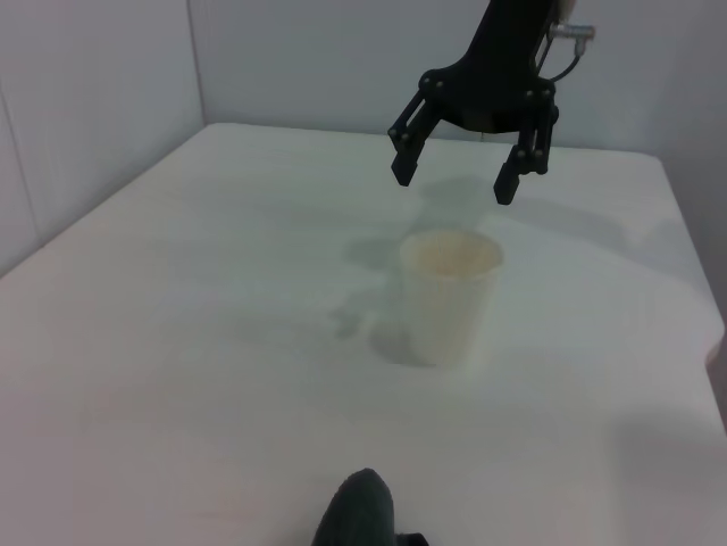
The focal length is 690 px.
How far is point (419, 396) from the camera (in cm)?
46.7
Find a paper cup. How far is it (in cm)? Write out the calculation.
Location: (450, 267)
Edge pixels: (451, 231), (451, 366)
Span in pixels = 366 − 231 = 135 px
Real span ≈ 9.7 cm
Depth = focal length × real span ÷ span in pixels = 690 × 9.7 ÷ 135 = 49.6 cm
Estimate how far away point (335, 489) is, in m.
0.398
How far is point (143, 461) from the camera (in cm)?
41.5
